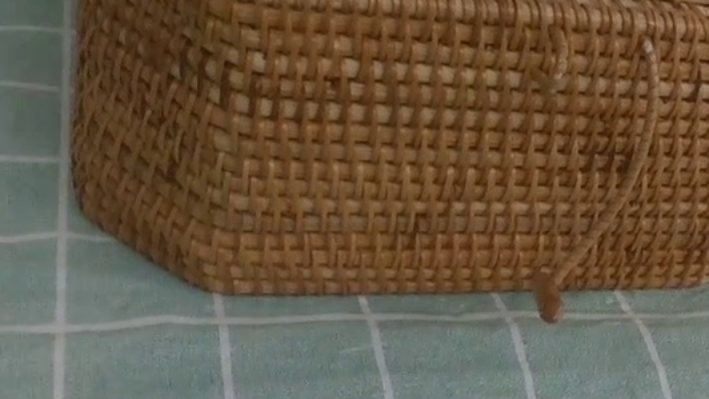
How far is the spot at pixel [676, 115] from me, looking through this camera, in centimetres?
37.3
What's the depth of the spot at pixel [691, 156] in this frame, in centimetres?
38.6
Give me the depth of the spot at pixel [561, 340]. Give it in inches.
16.4
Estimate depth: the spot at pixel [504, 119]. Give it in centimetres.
35.9
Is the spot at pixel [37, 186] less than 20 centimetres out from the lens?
Nope
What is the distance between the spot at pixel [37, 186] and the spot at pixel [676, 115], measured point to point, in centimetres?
21.7
